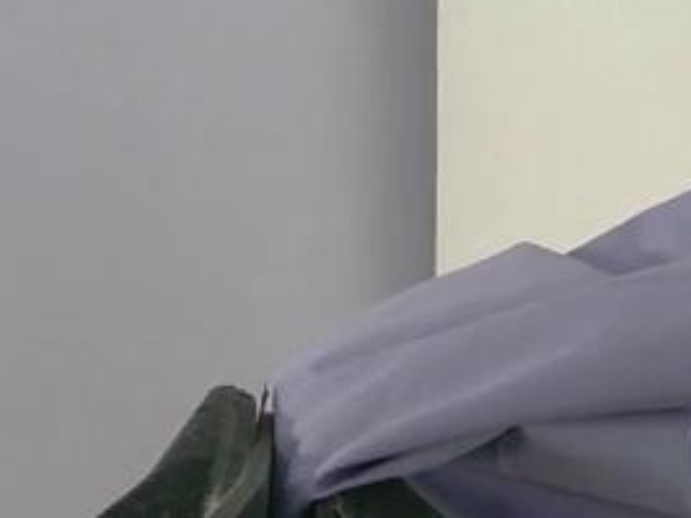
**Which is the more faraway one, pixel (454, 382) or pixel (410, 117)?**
The more distant is pixel (410, 117).

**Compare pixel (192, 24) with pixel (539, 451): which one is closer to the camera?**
Pixel (539, 451) is closer.

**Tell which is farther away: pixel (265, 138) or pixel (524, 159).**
Probably pixel (265, 138).

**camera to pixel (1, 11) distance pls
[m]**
Maybe 0.708 m.

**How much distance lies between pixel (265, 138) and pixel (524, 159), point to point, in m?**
The distance is about 0.202 m.

